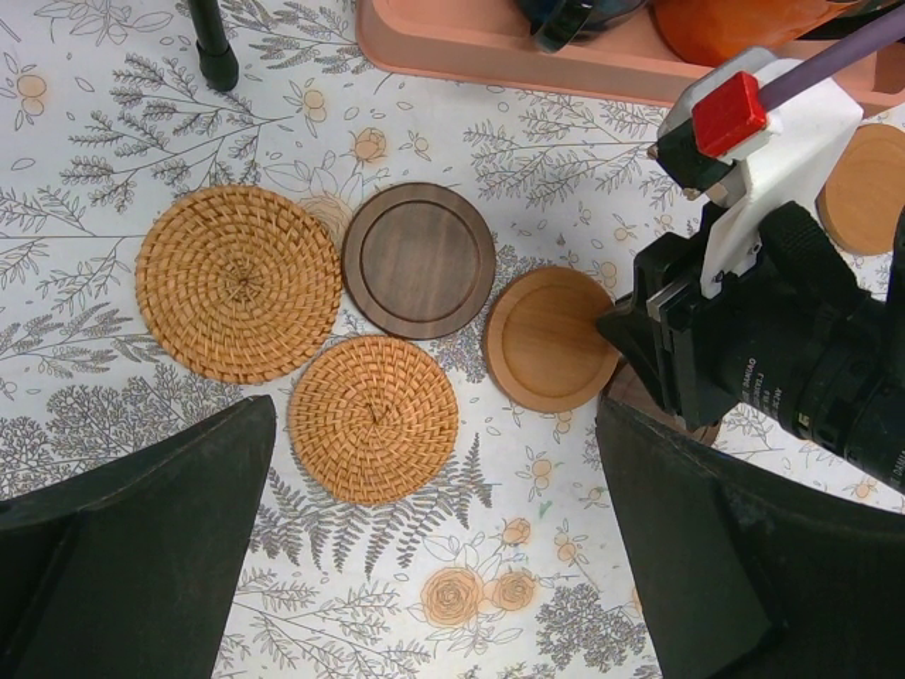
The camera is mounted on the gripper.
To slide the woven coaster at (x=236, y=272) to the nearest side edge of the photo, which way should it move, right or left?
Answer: left
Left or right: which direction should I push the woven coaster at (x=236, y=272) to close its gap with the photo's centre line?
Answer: right
